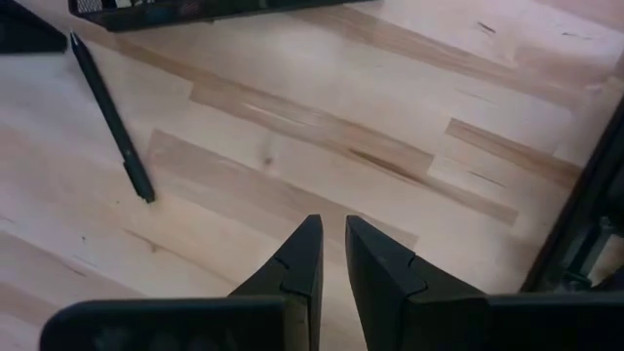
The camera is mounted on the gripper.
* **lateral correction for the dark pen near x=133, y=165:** Left
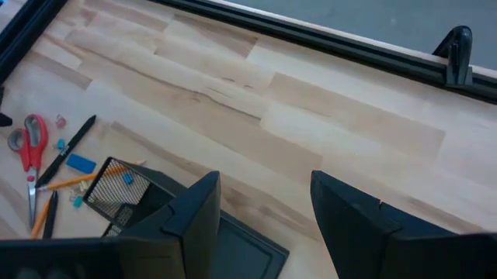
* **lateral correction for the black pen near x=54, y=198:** Left
